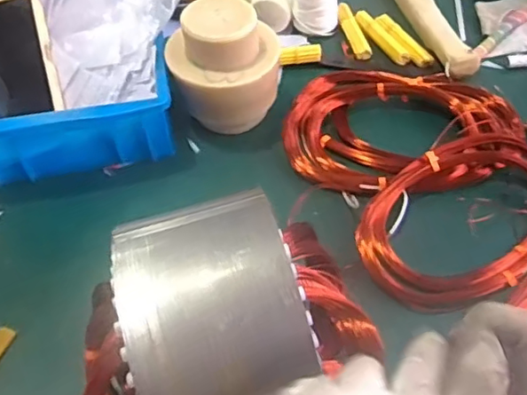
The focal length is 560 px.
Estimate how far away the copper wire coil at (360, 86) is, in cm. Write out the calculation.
Edge pixels: (281, 133), (526, 148)
True span ≈ 26.8 cm
Span in the image = √((526 − 281)² + (148 − 133)²) = 245 px
Distance from the camera = focal length × true span ÷ span in the image = 560 × 26.8 ÷ 245 = 61.3 cm
